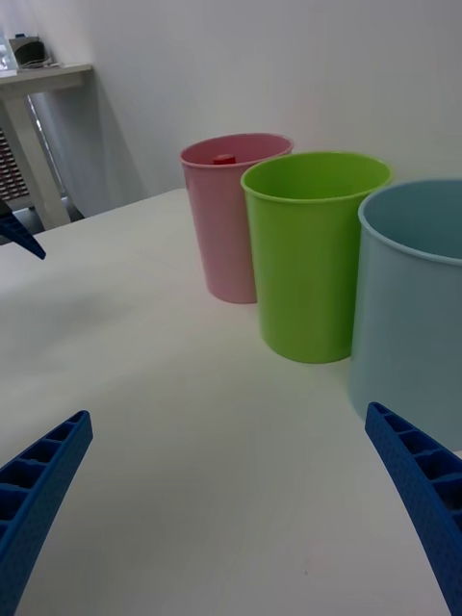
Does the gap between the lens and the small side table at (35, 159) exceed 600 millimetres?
Yes

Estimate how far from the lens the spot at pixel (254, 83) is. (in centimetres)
71.0 centimetres.

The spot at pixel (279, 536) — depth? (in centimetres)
32.7 centimetres from the camera.

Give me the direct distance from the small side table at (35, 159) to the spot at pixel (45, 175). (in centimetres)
Around 8.5 centimetres.

